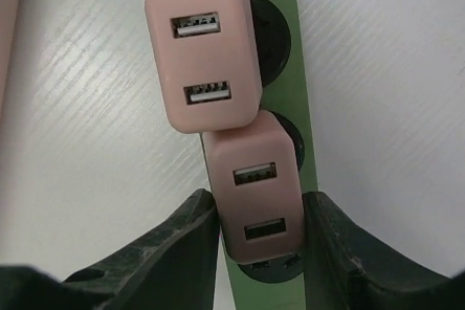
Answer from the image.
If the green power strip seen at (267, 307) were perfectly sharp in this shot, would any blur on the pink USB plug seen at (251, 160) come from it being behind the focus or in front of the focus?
in front of the focus
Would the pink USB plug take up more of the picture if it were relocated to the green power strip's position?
no
